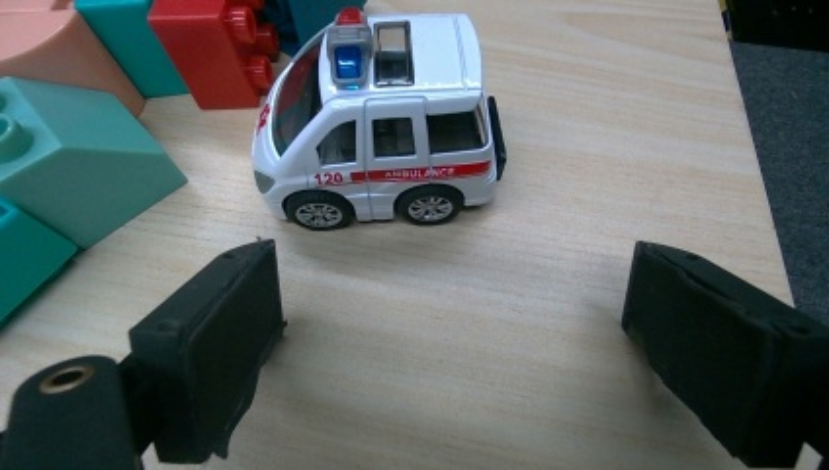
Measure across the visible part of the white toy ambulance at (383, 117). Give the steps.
Physical size ~ 5.7 cm
Endpoints: (257, 125), (497, 111)
Apparent size = sqrt((497 - 257)**2 + (125 - 111)**2) = 240 px
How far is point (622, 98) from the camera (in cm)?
13.7
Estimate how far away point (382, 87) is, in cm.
8.6
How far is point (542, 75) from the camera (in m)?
0.143
